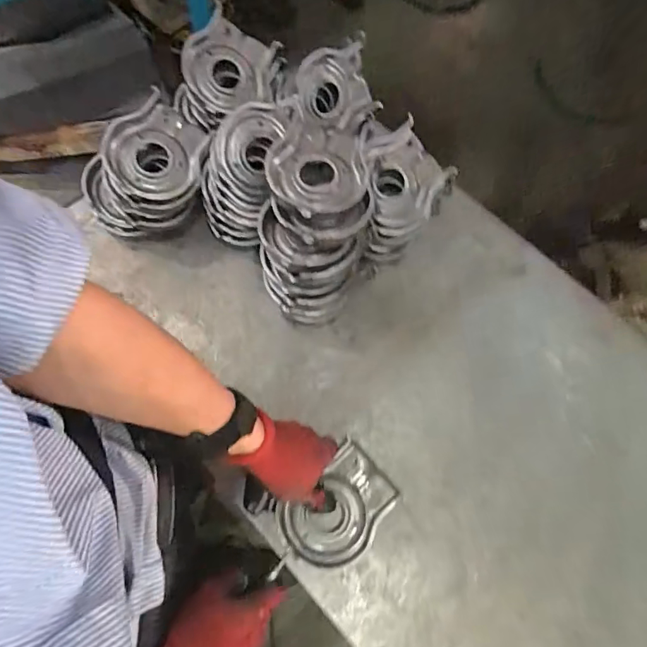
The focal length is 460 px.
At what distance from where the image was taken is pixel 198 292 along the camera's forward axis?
1.953ft

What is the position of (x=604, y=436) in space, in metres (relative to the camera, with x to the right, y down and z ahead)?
(0.323, 0.131, 0.530)

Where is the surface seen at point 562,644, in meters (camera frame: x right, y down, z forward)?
(0.239, 0.320, 0.459)

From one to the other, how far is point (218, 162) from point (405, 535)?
1.507 ft

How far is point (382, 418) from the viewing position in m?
0.536

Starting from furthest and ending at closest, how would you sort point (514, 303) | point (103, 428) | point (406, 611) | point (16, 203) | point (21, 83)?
point (21, 83) → point (514, 303) → point (406, 611) → point (103, 428) → point (16, 203)

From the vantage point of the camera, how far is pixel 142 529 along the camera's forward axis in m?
0.339

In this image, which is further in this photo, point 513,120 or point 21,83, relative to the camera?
point 513,120

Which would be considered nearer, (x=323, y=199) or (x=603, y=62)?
(x=323, y=199)

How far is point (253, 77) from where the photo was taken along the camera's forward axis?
60.7 cm

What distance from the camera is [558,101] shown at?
60.91 inches

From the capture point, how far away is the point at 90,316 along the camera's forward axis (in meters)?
0.274

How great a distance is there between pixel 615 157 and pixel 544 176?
0.225 m

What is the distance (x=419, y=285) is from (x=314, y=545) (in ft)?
1.091

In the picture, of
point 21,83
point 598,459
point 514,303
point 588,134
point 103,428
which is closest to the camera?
point 103,428

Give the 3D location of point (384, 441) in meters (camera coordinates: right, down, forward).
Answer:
(0.070, 0.135, 0.528)

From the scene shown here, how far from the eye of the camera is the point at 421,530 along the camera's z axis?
1.626 ft

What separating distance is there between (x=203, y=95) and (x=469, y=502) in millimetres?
572

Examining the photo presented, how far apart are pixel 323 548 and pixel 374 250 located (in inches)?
13.60

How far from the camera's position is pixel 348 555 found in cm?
46.9

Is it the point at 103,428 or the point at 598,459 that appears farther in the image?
the point at 598,459

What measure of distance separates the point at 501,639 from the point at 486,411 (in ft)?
0.749

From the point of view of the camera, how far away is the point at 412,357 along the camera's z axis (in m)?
0.569
